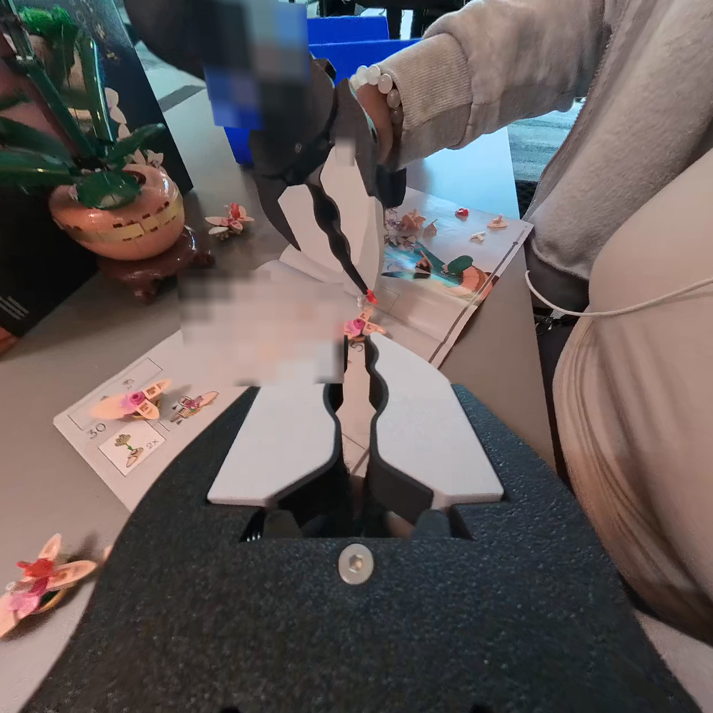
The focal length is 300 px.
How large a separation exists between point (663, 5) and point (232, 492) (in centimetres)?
35.1

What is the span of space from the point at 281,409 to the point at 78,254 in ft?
0.933

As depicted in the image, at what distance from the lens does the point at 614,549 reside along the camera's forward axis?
196 mm

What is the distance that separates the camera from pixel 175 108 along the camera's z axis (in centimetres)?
51.8

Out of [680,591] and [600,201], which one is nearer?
[680,591]

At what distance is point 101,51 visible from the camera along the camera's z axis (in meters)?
0.235

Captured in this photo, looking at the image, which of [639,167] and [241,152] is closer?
[639,167]

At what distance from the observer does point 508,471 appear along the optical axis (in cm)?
6.9

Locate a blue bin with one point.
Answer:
[347, 38]

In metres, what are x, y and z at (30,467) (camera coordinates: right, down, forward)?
(-0.186, 0.063, 0.170)

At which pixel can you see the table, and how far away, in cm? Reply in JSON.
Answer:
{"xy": [45, 475], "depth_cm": 16.8}

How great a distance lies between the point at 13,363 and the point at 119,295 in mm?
82

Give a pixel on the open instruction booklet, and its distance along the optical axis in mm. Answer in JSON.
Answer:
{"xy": [127, 455], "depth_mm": 174}

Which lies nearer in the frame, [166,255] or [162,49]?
[162,49]

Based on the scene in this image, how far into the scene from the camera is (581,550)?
5.4 centimetres

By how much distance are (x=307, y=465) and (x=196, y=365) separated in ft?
0.573

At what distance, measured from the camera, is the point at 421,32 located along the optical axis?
161.8 centimetres

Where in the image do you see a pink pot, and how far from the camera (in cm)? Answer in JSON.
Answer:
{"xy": [116, 220], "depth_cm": 19.9}

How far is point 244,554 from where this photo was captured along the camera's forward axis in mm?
51

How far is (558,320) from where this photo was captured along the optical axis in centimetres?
30.2

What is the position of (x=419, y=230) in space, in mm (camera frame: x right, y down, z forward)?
(65, -131, 310)
